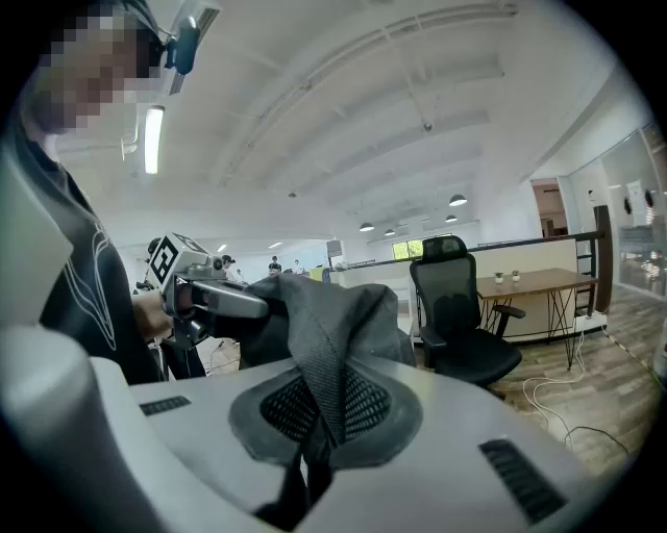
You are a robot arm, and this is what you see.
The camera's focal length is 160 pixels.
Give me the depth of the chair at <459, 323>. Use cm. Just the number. 91.5
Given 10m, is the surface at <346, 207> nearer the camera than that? yes
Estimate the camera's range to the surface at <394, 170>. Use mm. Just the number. 3885
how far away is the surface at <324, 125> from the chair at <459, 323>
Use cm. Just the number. 339.1
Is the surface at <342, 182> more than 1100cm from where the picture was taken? no
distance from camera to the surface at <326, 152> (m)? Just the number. 2.976
